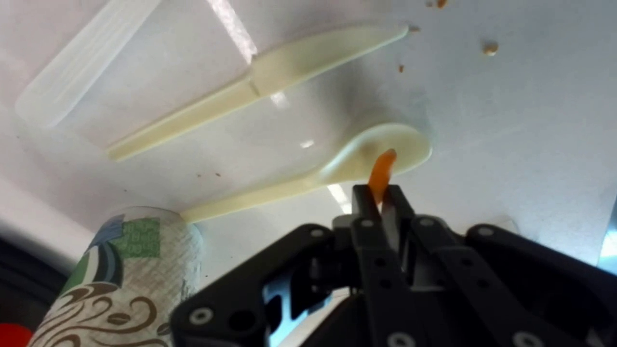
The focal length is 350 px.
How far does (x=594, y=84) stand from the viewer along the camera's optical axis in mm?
160

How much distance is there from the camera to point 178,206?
20.5 centimetres

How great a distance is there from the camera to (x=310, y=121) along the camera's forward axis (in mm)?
167

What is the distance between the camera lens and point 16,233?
0.215 meters

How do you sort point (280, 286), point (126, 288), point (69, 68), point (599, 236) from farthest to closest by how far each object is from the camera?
point (599, 236)
point (126, 288)
point (69, 68)
point (280, 286)

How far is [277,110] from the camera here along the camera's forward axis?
0.529 ft

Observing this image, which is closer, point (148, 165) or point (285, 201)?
point (148, 165)

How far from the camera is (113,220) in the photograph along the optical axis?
7.83 inches

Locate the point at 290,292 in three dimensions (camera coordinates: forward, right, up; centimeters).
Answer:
(10.7, -0.6, -3.6)

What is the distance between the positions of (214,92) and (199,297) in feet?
0.303

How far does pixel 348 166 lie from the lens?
0.187 metres

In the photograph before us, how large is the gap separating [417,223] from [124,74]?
13.0 centimetres

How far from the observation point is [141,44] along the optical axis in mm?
136

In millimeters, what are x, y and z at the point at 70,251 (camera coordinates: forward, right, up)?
(232, -158, -50)

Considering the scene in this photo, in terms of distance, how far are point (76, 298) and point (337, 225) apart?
0.404ft

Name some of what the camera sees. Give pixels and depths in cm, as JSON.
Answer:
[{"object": "paper cup", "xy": [145, 276], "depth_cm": 17.2}, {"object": "spoon", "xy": [313, 181], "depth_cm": 19.5}]

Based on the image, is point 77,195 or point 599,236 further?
point 599,236

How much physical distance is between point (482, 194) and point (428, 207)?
0.105 ft
